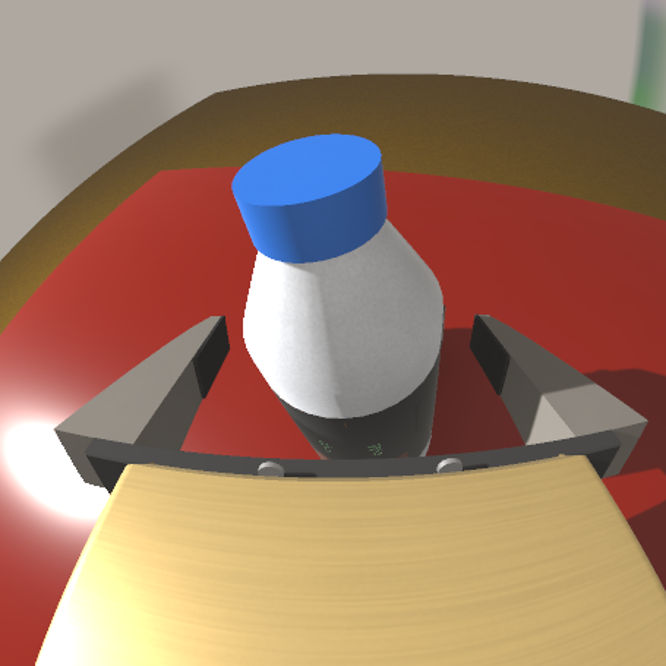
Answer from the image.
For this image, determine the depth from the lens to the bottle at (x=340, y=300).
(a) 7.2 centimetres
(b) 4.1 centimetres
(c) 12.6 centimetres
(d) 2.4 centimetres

a

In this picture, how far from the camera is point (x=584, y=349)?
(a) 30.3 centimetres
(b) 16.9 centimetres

b

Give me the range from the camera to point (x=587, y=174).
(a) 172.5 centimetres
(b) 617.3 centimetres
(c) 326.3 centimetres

a

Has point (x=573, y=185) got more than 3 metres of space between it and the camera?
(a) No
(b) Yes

a

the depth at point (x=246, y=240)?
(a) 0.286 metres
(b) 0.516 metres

a

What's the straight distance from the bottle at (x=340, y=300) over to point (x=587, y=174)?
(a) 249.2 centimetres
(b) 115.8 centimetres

a

